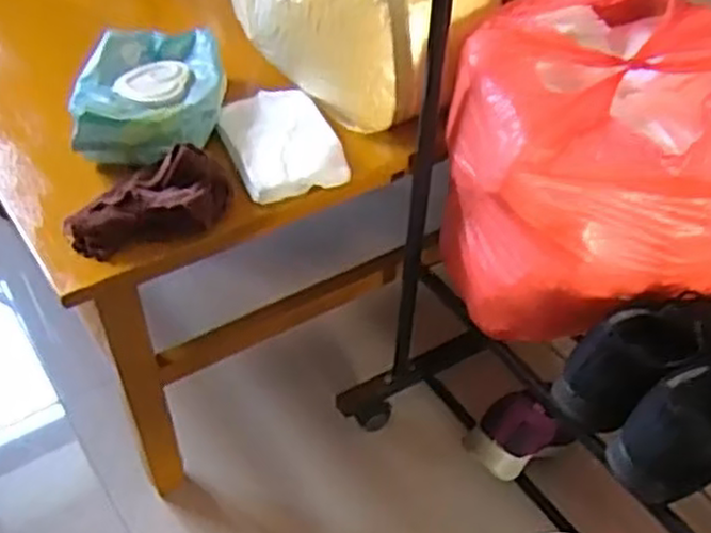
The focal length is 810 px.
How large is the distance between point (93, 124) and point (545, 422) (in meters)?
0.57

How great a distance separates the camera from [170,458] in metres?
0.96

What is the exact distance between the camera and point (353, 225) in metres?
1.26

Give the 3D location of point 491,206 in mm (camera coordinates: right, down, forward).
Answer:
(128, -54, 773)

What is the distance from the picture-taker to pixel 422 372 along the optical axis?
3.548ft

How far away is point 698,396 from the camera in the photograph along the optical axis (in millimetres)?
737

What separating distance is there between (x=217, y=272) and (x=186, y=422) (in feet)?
0.80

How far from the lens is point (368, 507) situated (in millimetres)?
1012

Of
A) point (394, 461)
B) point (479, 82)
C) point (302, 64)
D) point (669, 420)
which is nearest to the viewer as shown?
point (669, 420)

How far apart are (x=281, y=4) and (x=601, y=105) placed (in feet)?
1.08

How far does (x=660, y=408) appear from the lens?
2.192 feet

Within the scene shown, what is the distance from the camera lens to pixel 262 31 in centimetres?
88.5

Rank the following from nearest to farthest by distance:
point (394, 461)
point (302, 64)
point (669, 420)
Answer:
point (669, 420), point (302, 64), point (394, 461)

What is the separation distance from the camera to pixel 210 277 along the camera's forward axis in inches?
46.47

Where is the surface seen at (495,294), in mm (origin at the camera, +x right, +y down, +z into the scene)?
(137, 30, 797)

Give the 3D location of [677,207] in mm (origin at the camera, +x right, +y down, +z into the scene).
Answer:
(282, -49, 720)

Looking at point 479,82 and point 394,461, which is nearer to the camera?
point 479,82

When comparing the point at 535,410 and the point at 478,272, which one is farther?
the point at 535,410

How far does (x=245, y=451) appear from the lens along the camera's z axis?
1.04 m

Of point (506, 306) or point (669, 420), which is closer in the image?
point (669, 420)

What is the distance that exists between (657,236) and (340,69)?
35.4 cm

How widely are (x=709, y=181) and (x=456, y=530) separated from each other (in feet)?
1.73

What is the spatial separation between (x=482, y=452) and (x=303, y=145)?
406 millimetres
